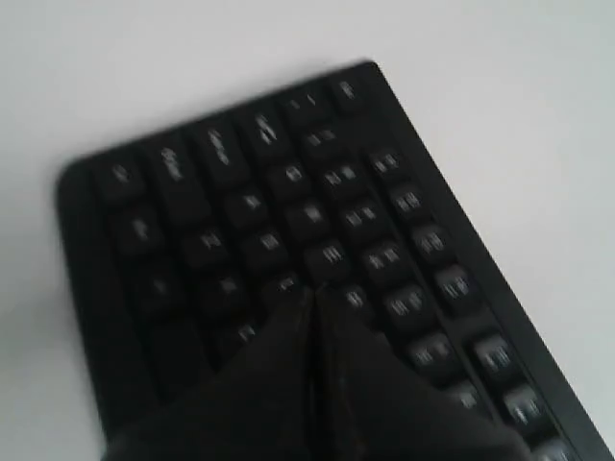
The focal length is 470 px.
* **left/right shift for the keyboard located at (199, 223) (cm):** left 4
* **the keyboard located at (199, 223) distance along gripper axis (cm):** 6
